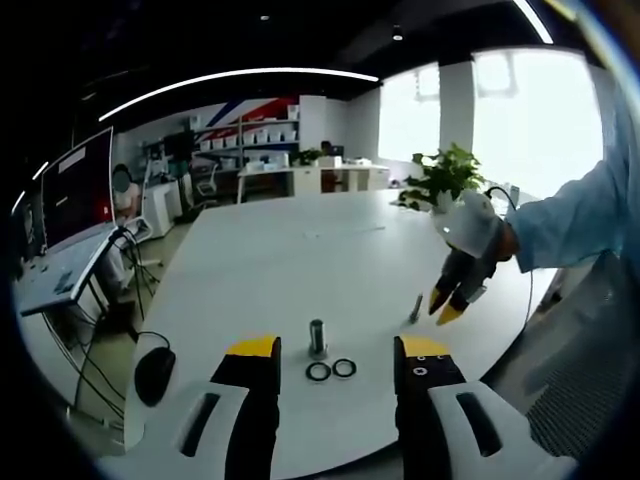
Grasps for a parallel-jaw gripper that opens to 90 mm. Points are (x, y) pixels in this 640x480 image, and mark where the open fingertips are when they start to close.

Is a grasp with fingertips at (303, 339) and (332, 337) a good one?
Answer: Yes

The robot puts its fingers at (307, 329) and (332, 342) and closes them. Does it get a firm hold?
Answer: Yes

